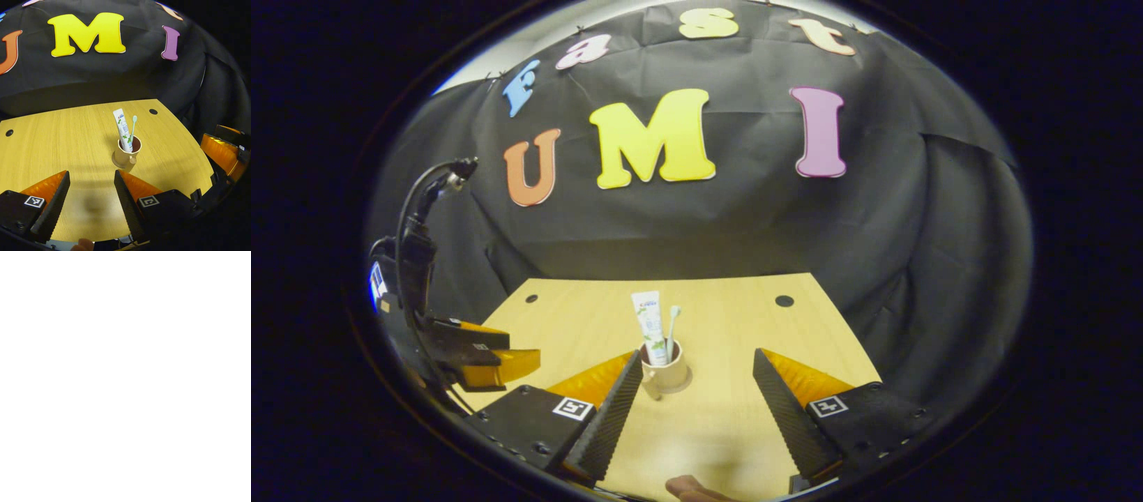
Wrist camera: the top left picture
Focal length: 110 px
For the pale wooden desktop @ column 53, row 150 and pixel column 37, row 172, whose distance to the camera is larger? pale wooden desktop @ column 53, row 150
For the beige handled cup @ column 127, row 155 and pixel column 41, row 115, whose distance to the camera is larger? pixel column 41, row 115
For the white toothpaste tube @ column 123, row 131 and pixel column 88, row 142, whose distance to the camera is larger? pixel column 88, row 142
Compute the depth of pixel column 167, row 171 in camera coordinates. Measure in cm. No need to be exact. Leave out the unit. 37
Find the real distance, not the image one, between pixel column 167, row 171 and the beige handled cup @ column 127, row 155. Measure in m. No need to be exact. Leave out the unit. 0.20
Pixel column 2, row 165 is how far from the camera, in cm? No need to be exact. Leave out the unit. 21
